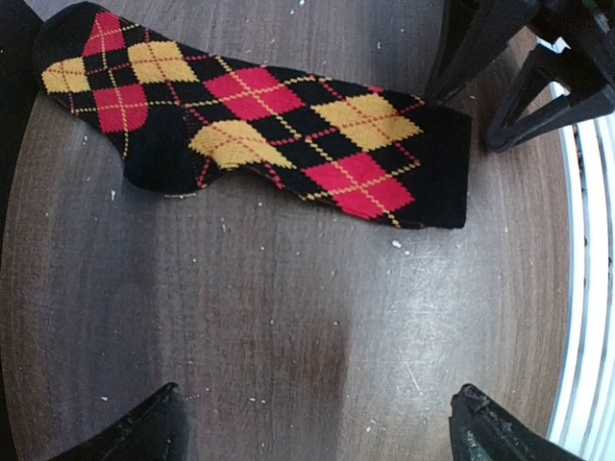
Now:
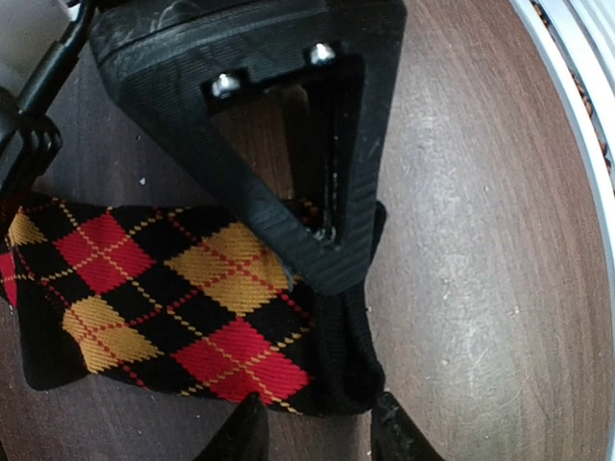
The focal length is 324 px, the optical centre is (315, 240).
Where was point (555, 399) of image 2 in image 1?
[525, 310]
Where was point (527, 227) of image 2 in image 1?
[519, 180]
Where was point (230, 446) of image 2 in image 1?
on the gripper
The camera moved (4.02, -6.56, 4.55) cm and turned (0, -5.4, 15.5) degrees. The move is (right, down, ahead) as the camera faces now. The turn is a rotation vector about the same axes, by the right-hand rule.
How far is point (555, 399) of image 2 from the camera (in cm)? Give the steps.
Match in image 1: (525, 310)
Lens distortion: too large to triangulate
Estimated depth ~ 10.4 cm
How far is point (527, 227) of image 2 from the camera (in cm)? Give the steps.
Match in image 1: (519, 180)
Lens distortion: too large to triangulate
Estimated depth ~ 11.2 cm
